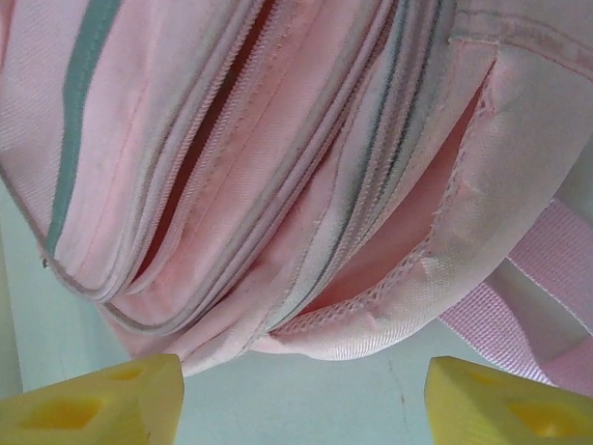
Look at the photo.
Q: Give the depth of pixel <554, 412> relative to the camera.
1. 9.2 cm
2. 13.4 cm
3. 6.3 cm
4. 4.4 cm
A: 3
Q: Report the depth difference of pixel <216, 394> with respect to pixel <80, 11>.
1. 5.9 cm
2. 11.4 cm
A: 2
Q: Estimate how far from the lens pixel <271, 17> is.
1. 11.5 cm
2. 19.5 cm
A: 1
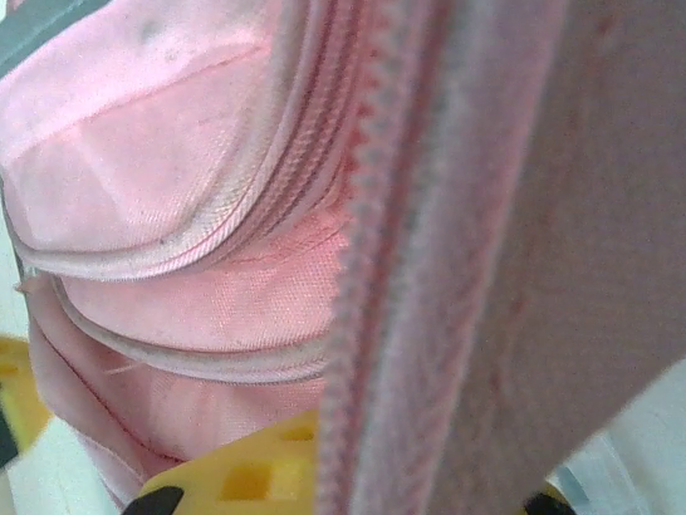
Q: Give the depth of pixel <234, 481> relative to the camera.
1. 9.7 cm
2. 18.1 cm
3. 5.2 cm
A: 1
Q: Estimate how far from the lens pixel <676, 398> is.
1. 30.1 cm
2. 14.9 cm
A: 2
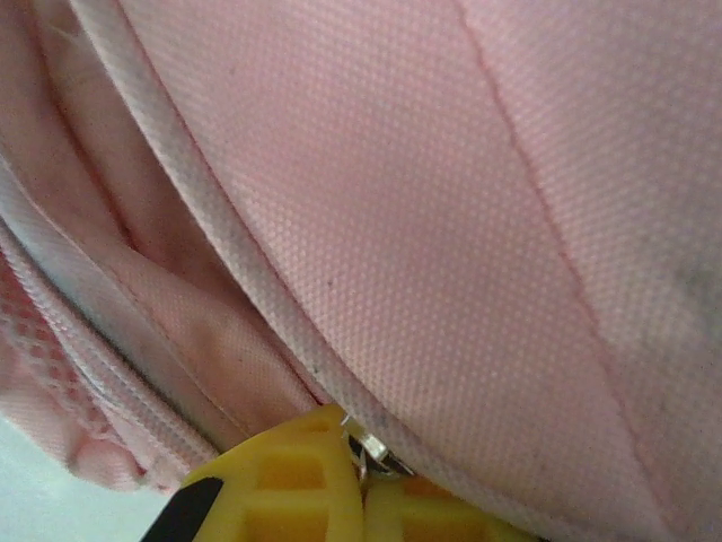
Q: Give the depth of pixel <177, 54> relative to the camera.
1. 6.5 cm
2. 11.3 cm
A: 1
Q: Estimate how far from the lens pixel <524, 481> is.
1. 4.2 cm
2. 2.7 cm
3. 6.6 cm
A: 3
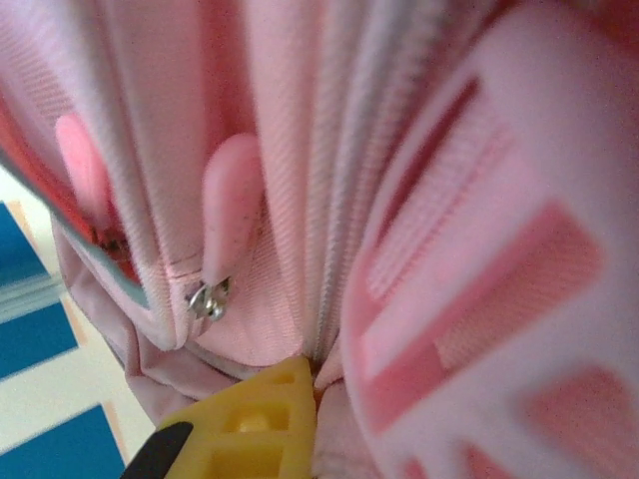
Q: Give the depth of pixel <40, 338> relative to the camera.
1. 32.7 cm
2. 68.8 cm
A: 2
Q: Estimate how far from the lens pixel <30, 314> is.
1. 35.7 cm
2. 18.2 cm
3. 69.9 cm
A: 3
